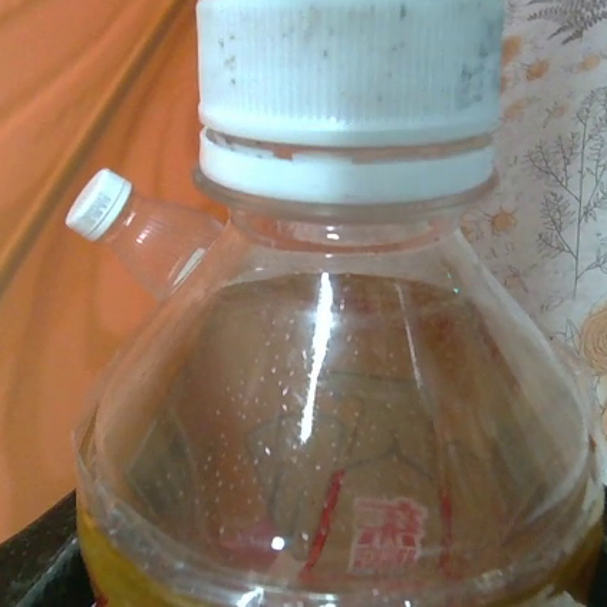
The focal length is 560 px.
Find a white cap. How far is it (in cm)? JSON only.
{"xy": [101, 201], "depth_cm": 30.4}
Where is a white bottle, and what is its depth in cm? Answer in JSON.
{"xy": [161, 237], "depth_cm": 32.5}
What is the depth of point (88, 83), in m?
0.607
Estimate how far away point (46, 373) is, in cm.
54.1
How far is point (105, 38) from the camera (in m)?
0.628
